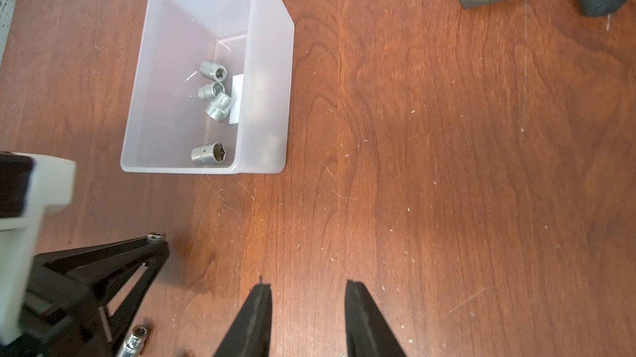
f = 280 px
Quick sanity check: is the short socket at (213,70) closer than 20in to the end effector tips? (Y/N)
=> Y
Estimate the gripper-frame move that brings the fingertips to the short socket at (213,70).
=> left by 3.7in; up by 1.2in; forward by 7.8in
